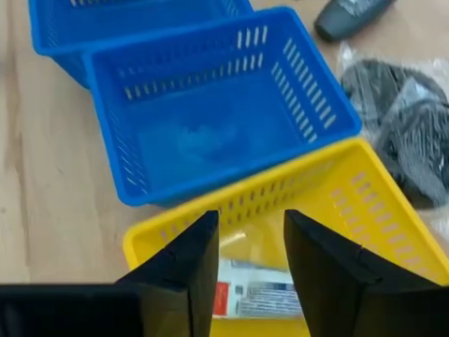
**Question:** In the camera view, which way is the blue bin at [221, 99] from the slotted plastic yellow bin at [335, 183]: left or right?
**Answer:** Left

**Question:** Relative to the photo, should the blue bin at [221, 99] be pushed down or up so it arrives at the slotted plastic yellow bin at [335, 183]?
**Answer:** Down

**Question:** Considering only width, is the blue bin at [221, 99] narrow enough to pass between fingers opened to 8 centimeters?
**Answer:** No

